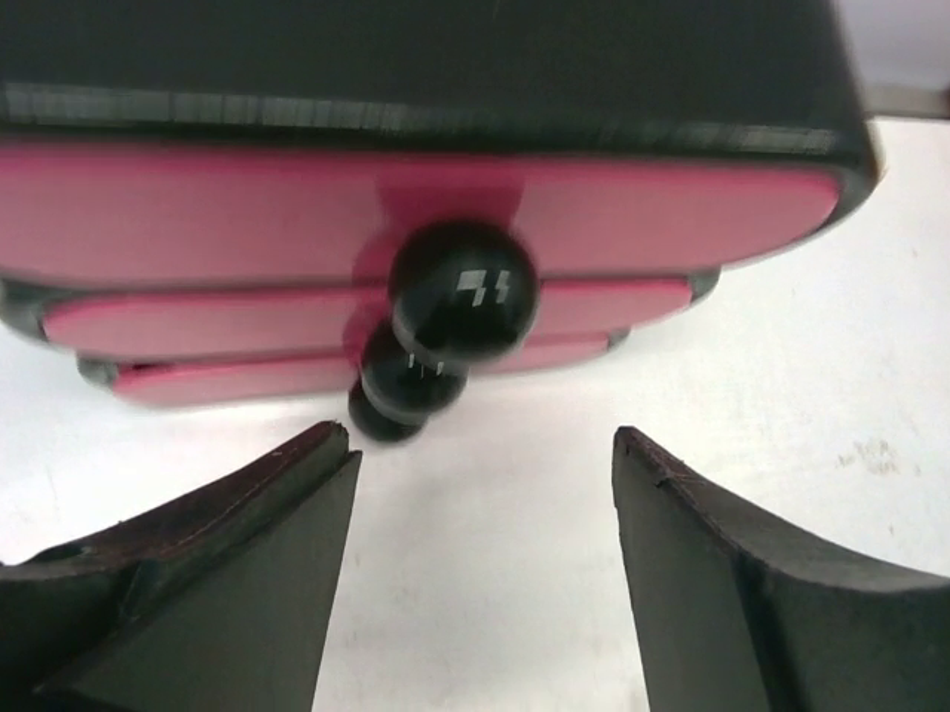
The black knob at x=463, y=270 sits 4.8cm from the gripper's fingertips.
